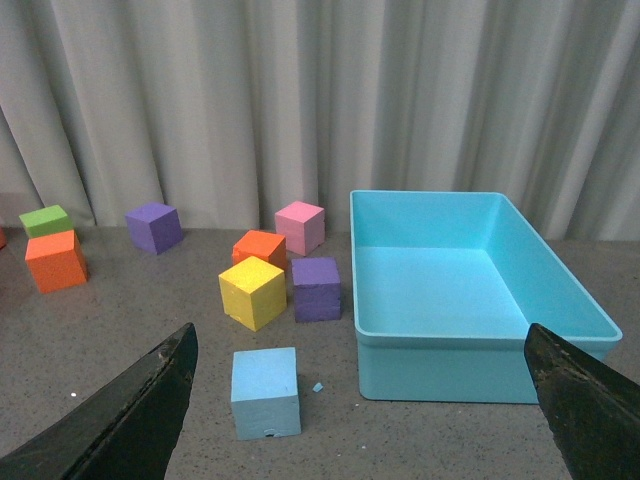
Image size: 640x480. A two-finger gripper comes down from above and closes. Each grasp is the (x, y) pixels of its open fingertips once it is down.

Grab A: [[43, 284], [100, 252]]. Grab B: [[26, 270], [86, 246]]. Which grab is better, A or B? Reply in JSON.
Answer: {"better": "B", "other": "slips"}

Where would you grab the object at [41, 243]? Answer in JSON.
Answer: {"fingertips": [[26, 269], [89, 254]]}

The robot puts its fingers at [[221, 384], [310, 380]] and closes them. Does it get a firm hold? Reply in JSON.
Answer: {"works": true}

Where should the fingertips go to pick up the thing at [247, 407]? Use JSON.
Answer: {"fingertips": [[224, 397], [309, 389]]}

